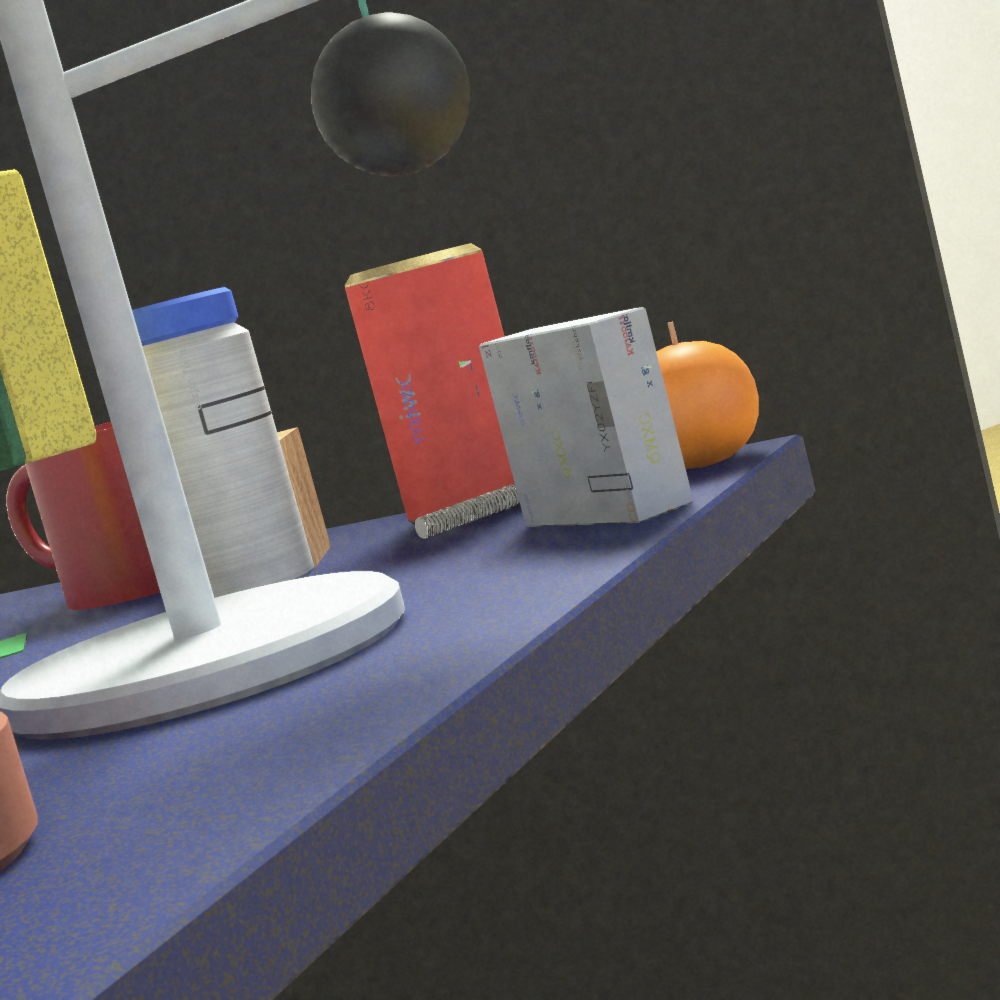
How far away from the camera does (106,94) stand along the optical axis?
1347 millimetres

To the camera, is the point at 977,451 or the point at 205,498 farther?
the point at 977,451

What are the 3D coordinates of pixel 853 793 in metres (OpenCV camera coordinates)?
(0.242, 0.201, 1.238)

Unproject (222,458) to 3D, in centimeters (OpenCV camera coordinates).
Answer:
(-11.2, -1.7, 73.4)

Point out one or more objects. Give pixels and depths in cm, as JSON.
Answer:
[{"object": "jar", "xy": [224, 442], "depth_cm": 73.4}, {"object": "can", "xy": [433, 374], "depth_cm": 81.6}]

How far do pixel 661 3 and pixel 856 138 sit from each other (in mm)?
155

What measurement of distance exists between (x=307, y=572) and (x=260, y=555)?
2.7 centimetres

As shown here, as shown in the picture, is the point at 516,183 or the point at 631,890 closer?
the point at 516,183

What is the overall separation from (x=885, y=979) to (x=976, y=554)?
1.031ft

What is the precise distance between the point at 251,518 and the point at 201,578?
11.7 centimetres

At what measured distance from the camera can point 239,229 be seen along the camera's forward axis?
4.357ft

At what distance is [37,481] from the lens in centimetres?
87.4

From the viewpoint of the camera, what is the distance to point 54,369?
2.269ft

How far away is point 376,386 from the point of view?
2.742ft

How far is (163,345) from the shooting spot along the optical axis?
2.391ft

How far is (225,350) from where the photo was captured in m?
0.737

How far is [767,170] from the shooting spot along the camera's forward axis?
1166 millimetres

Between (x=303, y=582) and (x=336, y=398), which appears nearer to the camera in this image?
(x=303, y=582)
